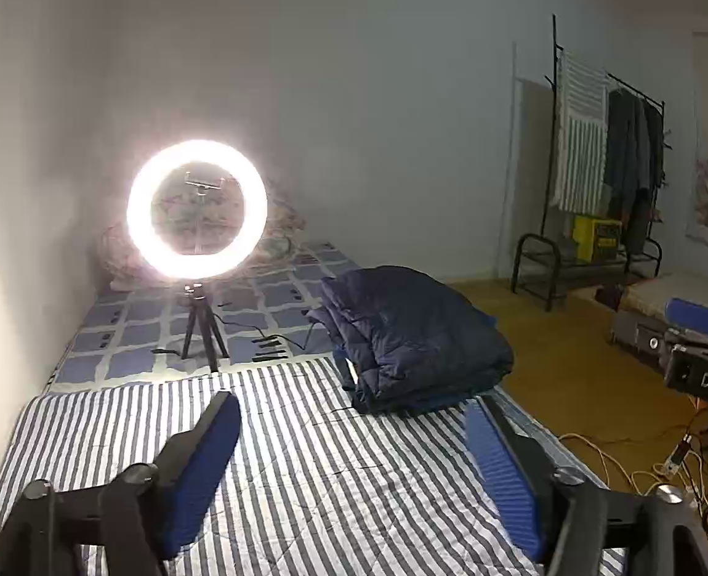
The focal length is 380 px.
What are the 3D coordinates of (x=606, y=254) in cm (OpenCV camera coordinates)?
(166.8, -23.5, 208.9)

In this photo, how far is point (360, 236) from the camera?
188.2 centimetres

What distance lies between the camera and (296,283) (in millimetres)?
1294

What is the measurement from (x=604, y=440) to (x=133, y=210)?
1490 mm

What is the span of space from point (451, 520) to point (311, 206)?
1.516m

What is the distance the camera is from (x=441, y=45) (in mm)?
1692

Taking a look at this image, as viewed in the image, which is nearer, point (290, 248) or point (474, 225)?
point (290, 248)

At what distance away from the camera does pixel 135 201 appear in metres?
0.595

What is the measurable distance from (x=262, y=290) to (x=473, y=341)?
31.15 inches

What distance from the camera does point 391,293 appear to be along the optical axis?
72.2cm

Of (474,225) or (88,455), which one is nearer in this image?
(88,455)

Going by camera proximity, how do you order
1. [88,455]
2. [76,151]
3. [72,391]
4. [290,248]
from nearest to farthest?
1. [88,455]
2. [72,391]
3. [76,151]
4. [290,248]

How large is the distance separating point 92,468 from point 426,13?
2.241 meters

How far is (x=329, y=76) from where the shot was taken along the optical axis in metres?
1.552

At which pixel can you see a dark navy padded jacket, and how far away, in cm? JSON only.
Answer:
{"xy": [410, 336], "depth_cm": 61.4}

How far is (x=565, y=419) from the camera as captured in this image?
3.759 ft

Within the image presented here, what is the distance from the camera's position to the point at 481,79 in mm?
1844

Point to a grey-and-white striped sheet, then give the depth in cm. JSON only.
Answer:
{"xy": [287, 496], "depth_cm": 44.6}

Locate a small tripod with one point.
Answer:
(197, 210)

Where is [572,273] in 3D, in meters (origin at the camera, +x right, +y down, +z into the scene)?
(1.370, -0.104, 2.094)
